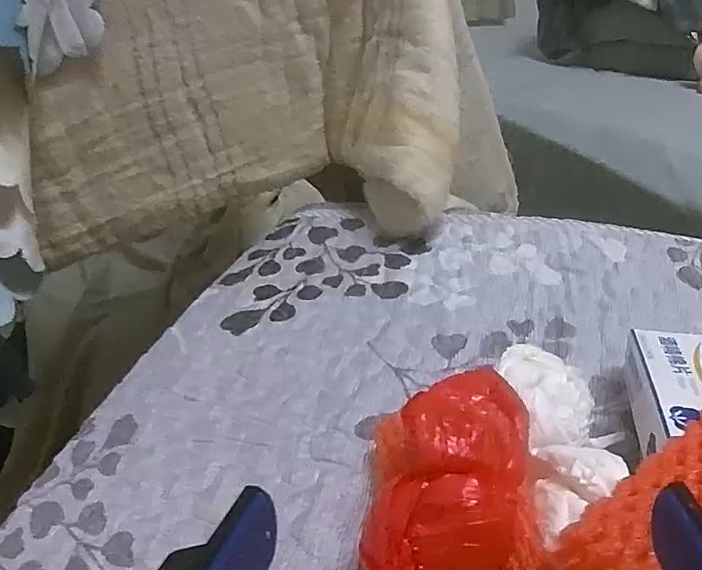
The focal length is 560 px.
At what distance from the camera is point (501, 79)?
1134mm

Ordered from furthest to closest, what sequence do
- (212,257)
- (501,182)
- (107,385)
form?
(212,257) > (107,385) > (501,182)

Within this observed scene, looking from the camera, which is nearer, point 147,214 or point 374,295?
point 374,295

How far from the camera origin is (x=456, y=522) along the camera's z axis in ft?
0.540

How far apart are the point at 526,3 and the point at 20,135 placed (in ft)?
9.111

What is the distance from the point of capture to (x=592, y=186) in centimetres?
75.8

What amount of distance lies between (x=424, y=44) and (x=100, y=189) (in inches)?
11.03

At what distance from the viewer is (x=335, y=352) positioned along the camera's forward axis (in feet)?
1.080

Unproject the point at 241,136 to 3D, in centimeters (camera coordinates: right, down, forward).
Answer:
(-9.4, -12.3, 45.1)

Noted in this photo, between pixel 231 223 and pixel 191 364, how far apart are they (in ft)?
4.627

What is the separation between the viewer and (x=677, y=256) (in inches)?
14.05

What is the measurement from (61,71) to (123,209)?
0.129 metres

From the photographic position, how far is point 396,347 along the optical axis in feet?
1.066

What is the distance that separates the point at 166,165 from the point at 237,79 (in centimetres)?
8.8

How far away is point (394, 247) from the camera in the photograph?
42.5 centimetres

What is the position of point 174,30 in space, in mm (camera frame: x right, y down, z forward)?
(-144, -195, 385)

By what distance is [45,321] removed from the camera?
143.8 cm

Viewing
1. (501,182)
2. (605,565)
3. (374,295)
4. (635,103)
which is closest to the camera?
(605,565)

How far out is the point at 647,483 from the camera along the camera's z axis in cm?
13.9

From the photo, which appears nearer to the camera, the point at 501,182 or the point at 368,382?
the point at 368,382

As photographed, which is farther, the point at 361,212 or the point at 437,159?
the point at 361,212

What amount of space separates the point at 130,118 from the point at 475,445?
368mm

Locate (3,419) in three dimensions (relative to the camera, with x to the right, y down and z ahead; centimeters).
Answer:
(-32.1, 10.8, 42.2)
